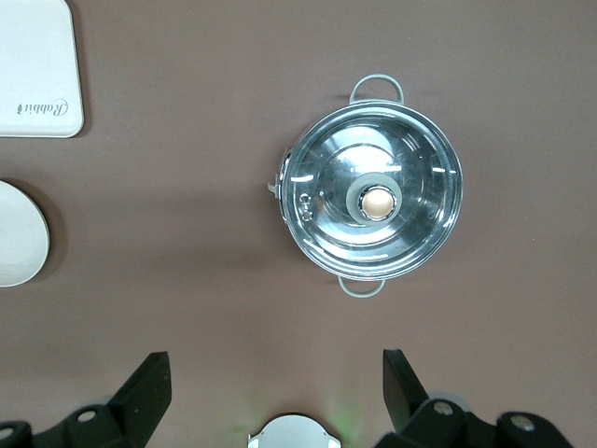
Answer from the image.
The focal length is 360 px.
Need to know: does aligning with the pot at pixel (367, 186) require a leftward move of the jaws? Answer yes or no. No.
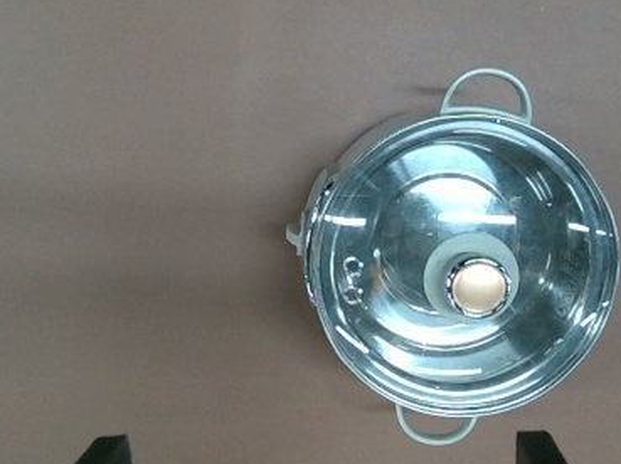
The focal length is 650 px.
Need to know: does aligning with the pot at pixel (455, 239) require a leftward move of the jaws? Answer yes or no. No.
